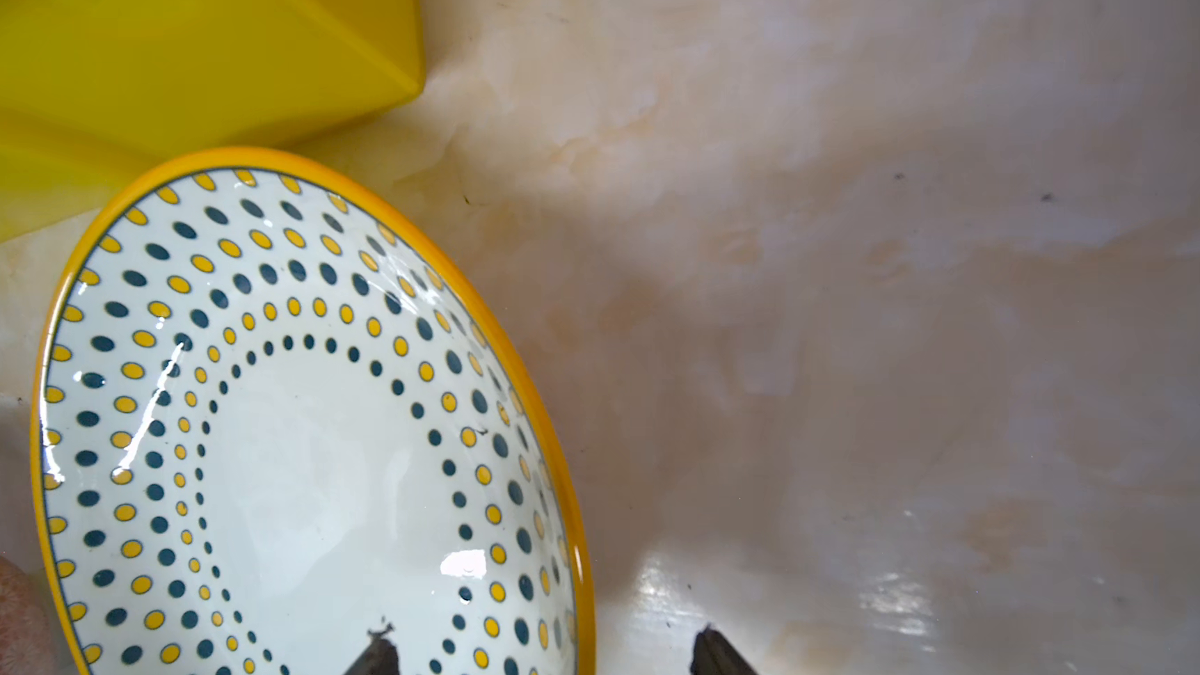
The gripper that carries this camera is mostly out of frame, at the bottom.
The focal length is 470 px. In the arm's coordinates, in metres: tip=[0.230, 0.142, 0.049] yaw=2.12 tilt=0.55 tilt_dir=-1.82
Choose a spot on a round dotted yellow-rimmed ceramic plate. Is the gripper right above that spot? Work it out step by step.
Round dotted yellow-rimmed ceramic plate: at (329, 465)
Going straight down, the gripper lands at: (560, 625)
Offset right in the image ~ -0.088 m
Offset up in the image ~ 0.023 m
Image right, in the arm's axes = (cos(yaw), sin(yaw)) = (cos(2.12), sin(2.12)) = (-0.522, 0.853)
Image up, in the arm's axes = (-sin(yaw), cos(yaw)) = (-0.853, -0.522)
Move = offset right * image right + offset up * image up = -0.088 * (-0.522, 0.853) + 0.023 * (-0.853, -0.522) = (0.026, -0.087) m
New position = tip + move = (0.230, 0.142) + (0.026, -0.087) = (0.256, 0.055) m
Length of the move = sqrt(0.026**2 + (-0.087)**2) = 0.091 m
Lined up (within 0.02 m)? 0.091 >= 0.02, so no
